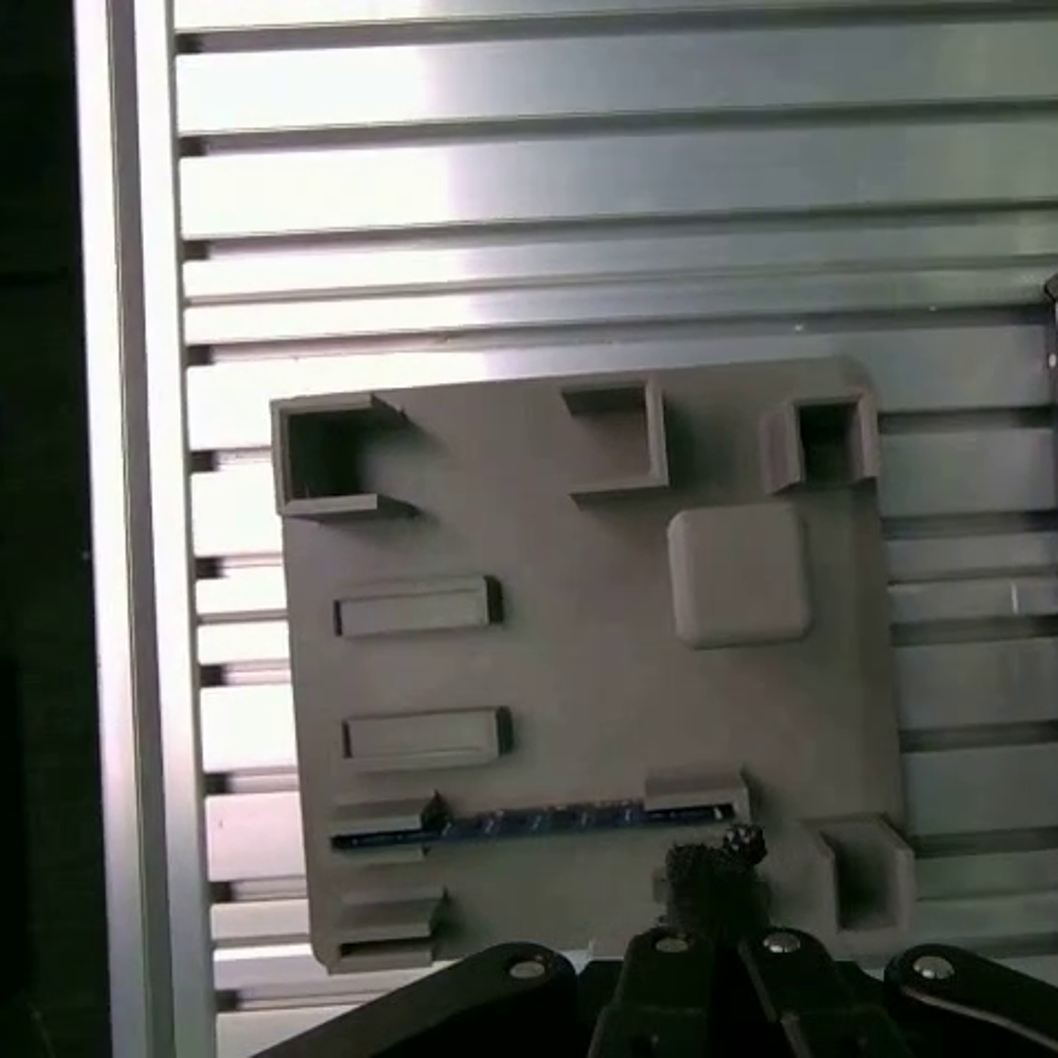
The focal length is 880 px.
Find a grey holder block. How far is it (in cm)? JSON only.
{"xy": [318, 430], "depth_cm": 29.9}
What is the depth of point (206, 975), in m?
0.316
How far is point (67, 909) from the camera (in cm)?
105.7
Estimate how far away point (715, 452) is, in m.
0.320
